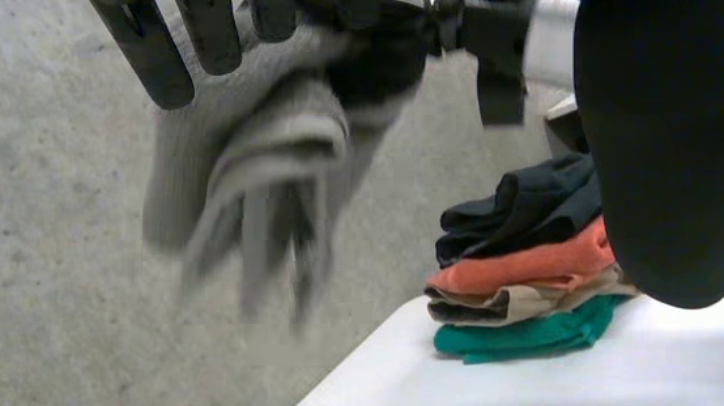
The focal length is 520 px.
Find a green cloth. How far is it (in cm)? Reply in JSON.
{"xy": [562, 330], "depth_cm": 53.8}
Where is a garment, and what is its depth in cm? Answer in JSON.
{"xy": [516, 303], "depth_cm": 54.3}
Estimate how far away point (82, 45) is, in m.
0.650
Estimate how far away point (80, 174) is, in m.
0.614
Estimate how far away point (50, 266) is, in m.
0.569
